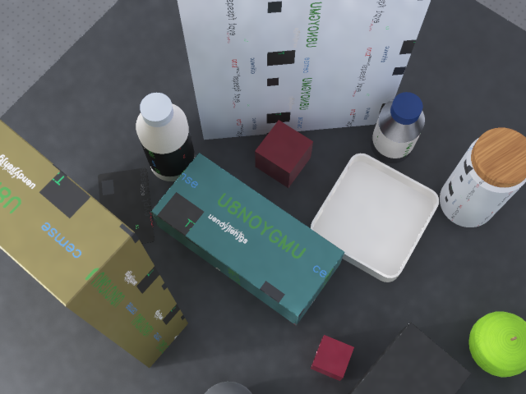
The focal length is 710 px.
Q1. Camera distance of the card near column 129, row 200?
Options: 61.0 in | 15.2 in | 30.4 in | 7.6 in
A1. 30.4 in

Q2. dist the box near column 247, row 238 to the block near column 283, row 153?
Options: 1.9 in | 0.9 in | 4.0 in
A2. 4.0 in

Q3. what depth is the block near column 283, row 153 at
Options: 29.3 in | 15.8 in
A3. 29.3 in

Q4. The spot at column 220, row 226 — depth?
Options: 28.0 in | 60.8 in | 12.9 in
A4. 28.0 in

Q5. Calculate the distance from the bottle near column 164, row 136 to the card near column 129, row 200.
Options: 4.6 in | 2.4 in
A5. 4.6 in

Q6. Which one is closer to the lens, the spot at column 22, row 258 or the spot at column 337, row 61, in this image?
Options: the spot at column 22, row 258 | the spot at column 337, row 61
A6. the spot at column 22, row 258

